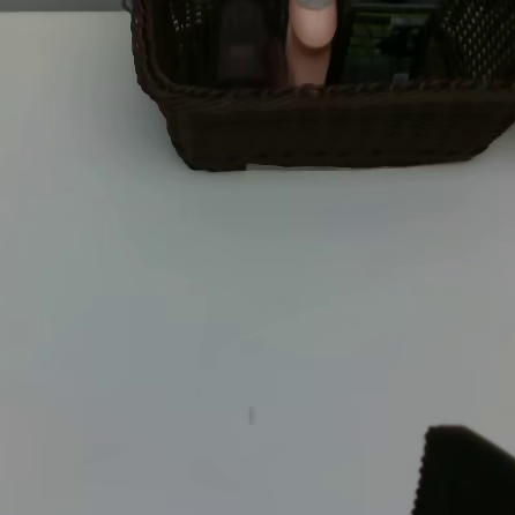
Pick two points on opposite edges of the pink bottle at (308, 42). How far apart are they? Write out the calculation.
Actual span ≈ 3.2 cm
Endpoints: (286, 42), (330, 42)
Apparent span = 330 - 286 = 44 px
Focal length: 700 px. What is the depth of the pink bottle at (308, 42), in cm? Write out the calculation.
Depth = focal length · actual span / apparent span = 700 · 3.2 / 44 = 50.9 cm
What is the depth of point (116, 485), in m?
0.426
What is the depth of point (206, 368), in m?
0.466
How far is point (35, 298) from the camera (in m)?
0.488
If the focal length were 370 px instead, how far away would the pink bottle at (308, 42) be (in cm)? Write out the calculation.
Depth = focal length · actual span / apparent span = 370 · 3.2 / 44 = 26.9 cm
